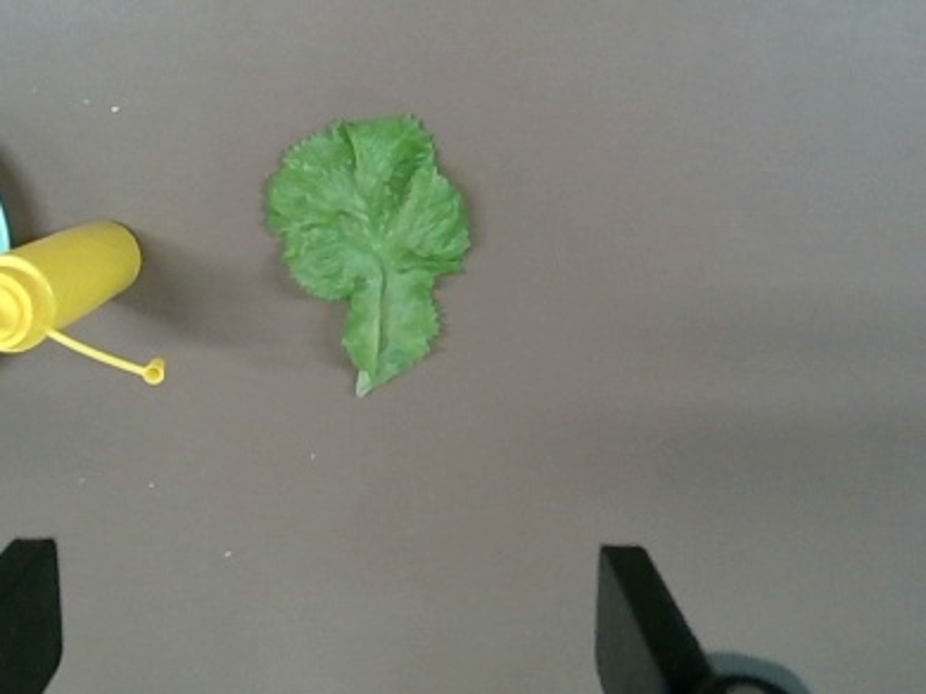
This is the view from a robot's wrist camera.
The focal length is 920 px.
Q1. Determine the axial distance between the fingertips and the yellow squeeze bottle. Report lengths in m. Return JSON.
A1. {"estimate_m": 0.264}

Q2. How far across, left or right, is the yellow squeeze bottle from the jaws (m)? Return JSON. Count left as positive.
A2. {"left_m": 0.162}

